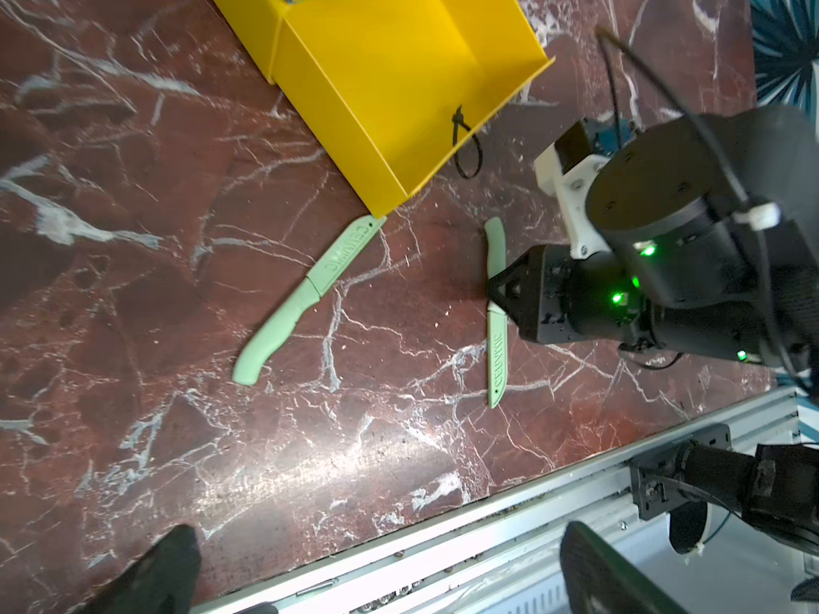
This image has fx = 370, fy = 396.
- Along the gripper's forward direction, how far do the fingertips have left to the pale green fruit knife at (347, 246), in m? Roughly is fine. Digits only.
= 0.23
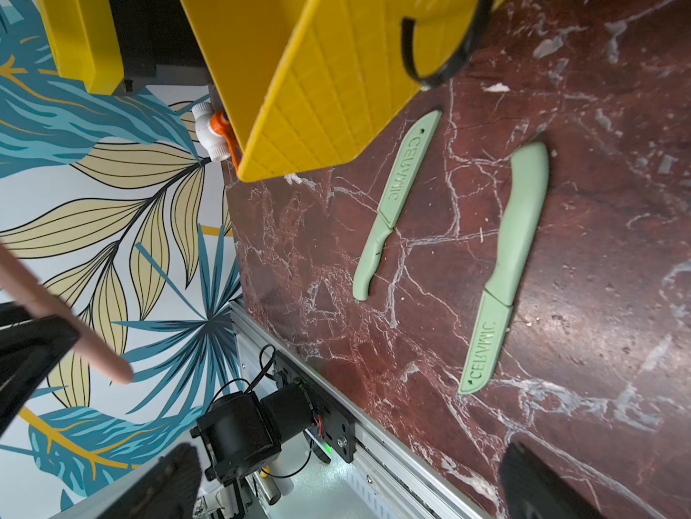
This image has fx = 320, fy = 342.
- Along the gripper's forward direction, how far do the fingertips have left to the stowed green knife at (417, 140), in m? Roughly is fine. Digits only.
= 0.18
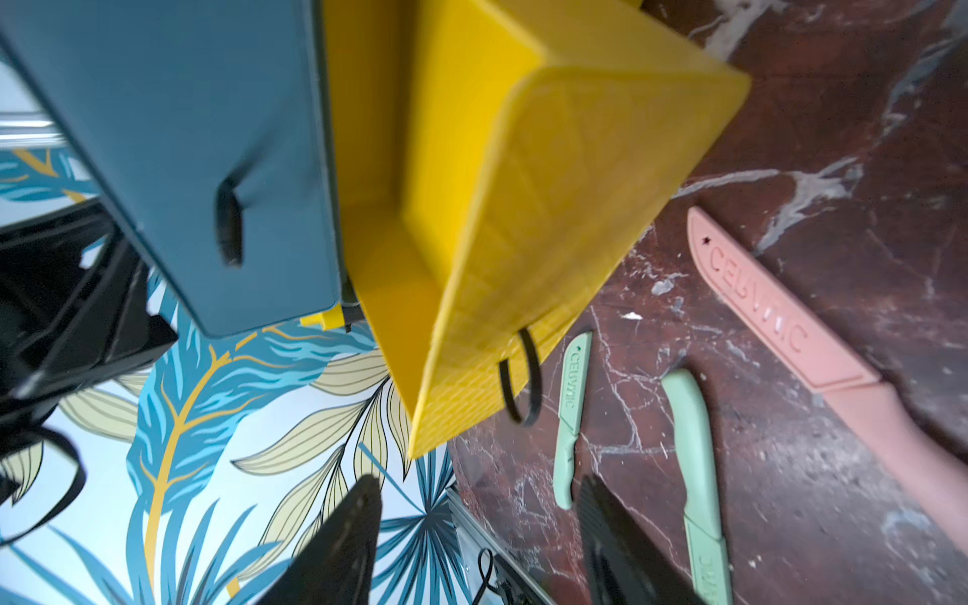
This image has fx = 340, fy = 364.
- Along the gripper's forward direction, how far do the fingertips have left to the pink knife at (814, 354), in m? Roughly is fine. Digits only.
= 0.05
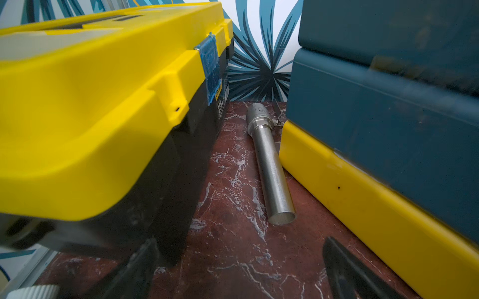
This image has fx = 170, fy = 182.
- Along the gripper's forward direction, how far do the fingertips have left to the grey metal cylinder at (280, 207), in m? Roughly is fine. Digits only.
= 0.07
